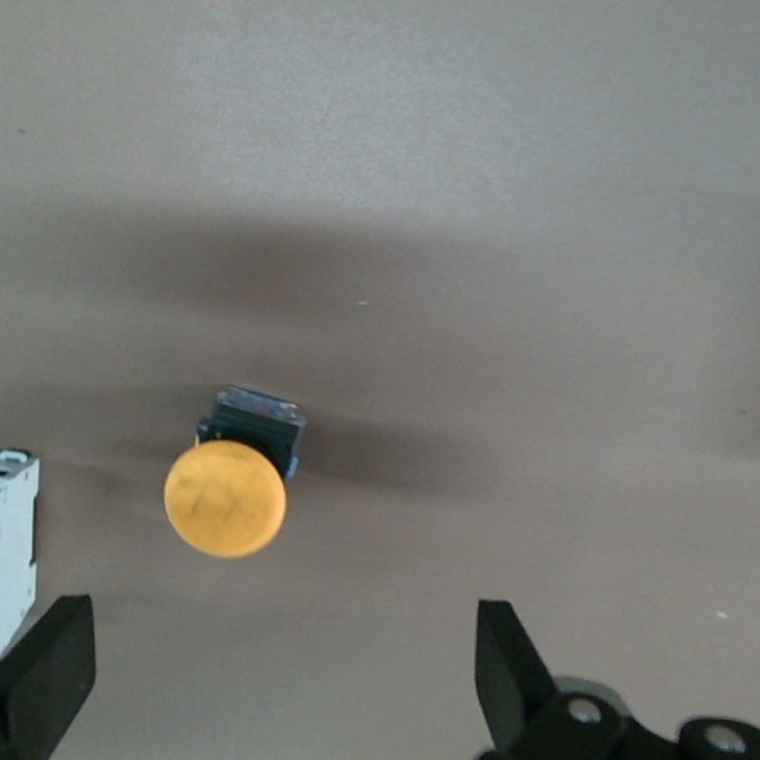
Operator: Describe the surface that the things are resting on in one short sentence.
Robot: They are on a plain, smooth, grey-brown surface.
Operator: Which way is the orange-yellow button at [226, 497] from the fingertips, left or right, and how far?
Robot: Left by 0.023 metres
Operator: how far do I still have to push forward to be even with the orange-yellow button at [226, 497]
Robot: ~0.045 metres
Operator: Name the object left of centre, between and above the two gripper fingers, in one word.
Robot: Button
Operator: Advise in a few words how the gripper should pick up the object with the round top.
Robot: Grip its dark base from the sides.
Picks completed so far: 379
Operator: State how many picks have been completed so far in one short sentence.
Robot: So far, 379 picks have been completed.
